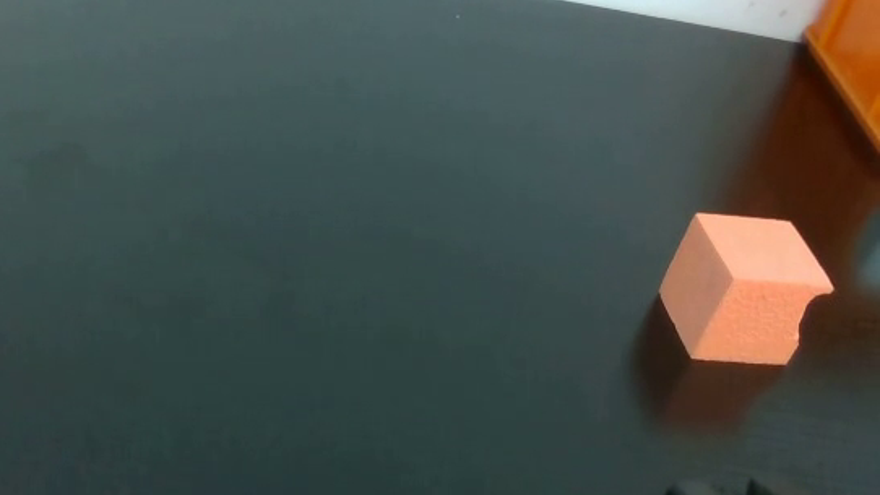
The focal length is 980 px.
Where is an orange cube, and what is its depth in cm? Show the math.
Location: (744, 291)
Opposite edges: (661, 282), (815, 298)
Size in the image = sqrt((815 - 661)^2 + (298 - 282)^2) = 155 px
Physical size: about 5.1 cm
Distance = focal length * physical size / size in the image = 980 * 5.1 / 155 = 32.2 cm
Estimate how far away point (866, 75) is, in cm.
51.6
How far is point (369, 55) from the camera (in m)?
0.48
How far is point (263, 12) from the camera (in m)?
0.50
